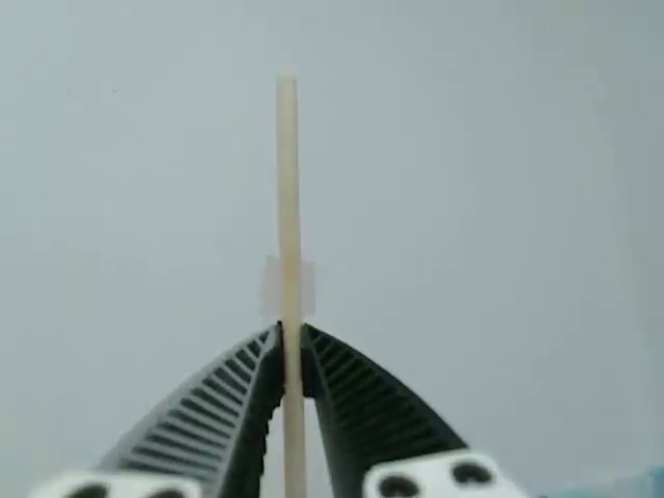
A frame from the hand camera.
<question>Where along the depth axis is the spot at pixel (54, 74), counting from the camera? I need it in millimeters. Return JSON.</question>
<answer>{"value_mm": 398}</answer>
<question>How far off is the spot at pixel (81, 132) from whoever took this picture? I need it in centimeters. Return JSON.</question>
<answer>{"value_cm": 40}</answer>
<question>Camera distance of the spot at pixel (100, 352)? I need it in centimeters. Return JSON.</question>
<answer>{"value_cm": 38}</answer>
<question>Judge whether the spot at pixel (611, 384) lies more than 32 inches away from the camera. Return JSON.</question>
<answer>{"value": false}</answer>
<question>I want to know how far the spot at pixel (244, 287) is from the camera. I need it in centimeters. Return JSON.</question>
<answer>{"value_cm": 43}</answer>
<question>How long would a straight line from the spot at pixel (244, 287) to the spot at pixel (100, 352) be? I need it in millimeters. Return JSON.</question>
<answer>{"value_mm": 128}</answer>
